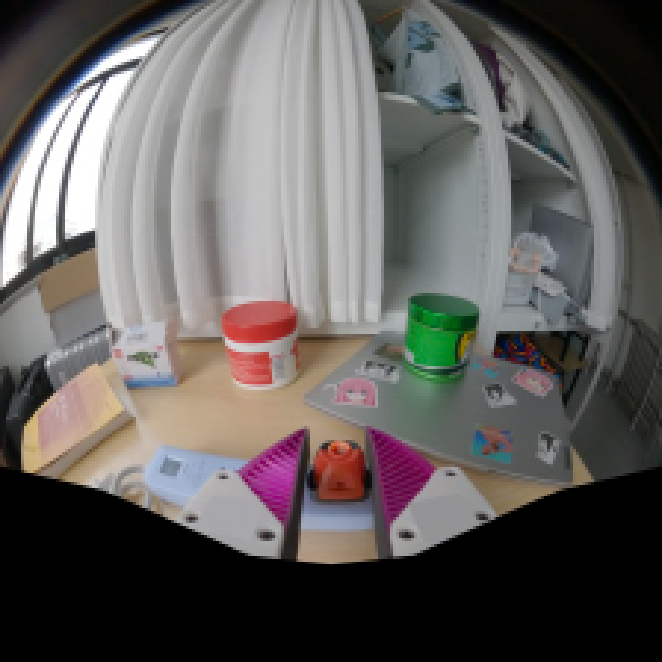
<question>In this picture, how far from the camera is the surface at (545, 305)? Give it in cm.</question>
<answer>Its depth is about 42.7cm.</answer>
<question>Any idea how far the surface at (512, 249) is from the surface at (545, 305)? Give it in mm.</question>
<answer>About 158mm, straight-line.</answer>
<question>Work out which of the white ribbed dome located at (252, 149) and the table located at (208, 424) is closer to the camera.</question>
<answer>Pretty sure it's the table.</answer>
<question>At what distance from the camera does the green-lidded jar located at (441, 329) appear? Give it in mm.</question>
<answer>About 266mm.</answer>
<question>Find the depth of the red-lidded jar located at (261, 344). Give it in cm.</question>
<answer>About 28.2cm from the camera.</answer>
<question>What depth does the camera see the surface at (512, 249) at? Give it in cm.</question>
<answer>Close to 40.9cm.</answer>
